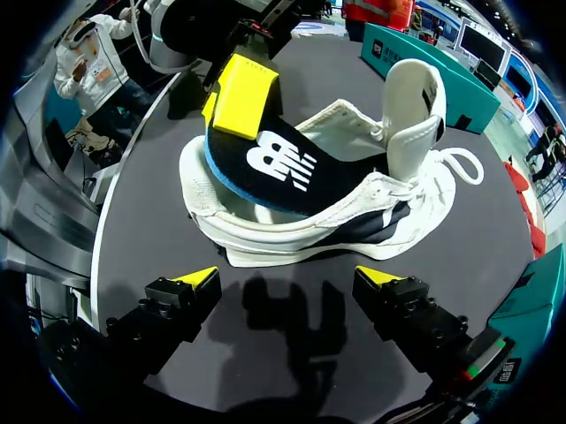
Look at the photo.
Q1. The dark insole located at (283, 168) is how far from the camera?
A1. 0.090 m

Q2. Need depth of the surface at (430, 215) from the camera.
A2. 0.149 m

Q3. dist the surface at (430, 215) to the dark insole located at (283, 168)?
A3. 0.161 m

